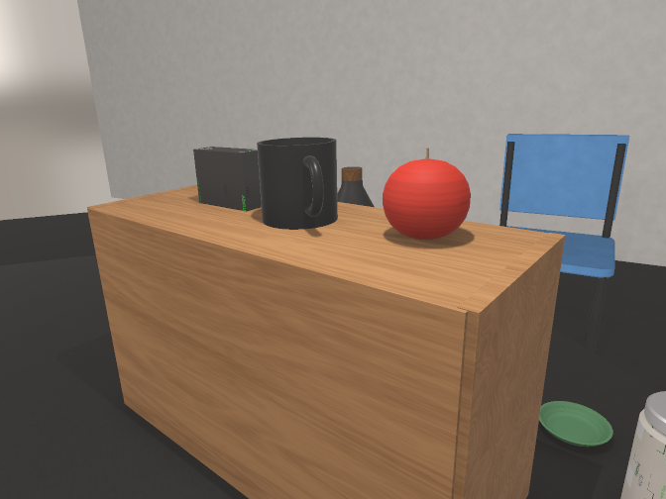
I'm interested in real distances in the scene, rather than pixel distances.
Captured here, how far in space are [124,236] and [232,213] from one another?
12.8 centimetres

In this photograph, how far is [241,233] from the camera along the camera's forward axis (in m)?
0.454

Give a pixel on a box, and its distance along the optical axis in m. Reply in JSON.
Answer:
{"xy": [228, 177], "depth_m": 0.539}

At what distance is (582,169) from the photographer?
188.2cm

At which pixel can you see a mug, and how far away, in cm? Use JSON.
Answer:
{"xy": [295, 182], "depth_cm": 44.7}

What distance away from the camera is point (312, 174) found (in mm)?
416

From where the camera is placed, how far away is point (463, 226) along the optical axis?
460 millimetres

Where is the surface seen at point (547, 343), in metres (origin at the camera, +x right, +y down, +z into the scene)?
(0.199, 0.087, 0.451)

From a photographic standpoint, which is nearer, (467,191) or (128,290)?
(467,191)

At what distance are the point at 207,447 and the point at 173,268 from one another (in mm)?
218

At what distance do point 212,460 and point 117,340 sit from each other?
0.212 metres

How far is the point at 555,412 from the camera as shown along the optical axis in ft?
2.083

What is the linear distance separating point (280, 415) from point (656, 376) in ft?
6.164

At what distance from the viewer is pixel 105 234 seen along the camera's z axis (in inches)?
22.00

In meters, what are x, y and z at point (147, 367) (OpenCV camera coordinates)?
(-0.237, 0.150, 0.585)

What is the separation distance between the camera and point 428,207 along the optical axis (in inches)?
15.09

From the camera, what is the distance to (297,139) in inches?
20.04

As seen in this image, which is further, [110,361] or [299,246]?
[110,361]

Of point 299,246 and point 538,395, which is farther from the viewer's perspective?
point 538,395

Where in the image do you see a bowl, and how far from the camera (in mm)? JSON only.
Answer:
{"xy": [575, 424], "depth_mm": 618}
